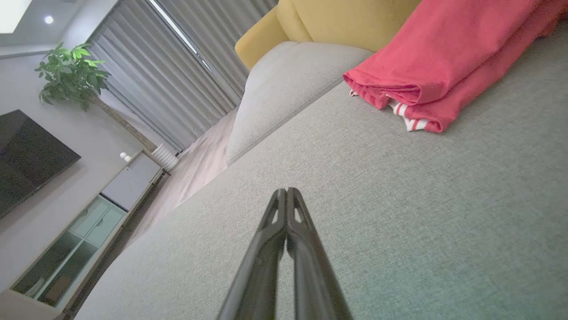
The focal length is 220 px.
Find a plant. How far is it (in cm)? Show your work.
Location: (70, 73)
Endpoints: (67, 101), (76, 45)
Span in pixels = sqrt((76 - 67)^2 + (101 - 45)^2) = 57 px
Real span ≈ 67.1 cm
Depth = focal length * real span / span in pixels = 220 * 67.1 / 57 = 259.0 cm
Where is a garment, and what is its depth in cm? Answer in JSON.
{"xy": [439, 62], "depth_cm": 19.9}
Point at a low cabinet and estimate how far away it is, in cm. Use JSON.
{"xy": [88, 222], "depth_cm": 182.0}
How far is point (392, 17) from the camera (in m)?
0.487
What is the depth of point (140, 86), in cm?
332.7
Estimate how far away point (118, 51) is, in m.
3.055
